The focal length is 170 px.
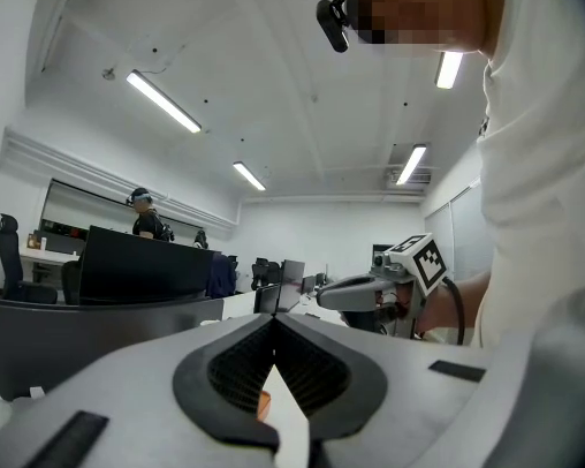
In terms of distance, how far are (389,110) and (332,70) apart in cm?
116.1

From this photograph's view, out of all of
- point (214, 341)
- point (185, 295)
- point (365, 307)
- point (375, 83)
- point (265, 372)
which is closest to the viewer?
point (214, 341)

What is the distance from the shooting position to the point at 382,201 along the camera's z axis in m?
3.862

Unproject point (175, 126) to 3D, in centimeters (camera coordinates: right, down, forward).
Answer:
(-218.7, -205.4, 251.4)

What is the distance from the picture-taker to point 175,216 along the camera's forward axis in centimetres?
331.3

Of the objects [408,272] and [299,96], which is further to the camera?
[299,96]

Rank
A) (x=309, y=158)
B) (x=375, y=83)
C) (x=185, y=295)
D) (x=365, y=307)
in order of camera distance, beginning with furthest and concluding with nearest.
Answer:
(x=309, y=158), (x=375, y=83), (x=185, y=295), (x=365, y=307)

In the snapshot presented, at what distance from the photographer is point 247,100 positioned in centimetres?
221.2

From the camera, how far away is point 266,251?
4545 mm

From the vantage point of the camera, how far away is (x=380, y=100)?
210.6 centimetres

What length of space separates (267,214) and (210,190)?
1.680 m

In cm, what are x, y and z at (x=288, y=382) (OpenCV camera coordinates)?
(0.0, 8.9, 8.7)

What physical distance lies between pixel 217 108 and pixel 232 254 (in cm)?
370.8

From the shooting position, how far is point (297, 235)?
4.424m

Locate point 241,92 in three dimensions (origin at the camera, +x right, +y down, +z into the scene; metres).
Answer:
(-0.719, -2.109, 2.057)

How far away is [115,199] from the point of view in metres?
2.174

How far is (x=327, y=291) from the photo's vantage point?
0.240m

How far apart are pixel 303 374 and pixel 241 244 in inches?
194.52

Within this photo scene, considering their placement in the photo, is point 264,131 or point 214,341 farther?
point 264,131

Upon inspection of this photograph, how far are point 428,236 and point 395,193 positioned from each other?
13.848 feet

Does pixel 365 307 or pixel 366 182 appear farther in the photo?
pixel 366 182

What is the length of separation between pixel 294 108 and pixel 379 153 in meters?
2.173

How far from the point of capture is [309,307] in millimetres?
1743
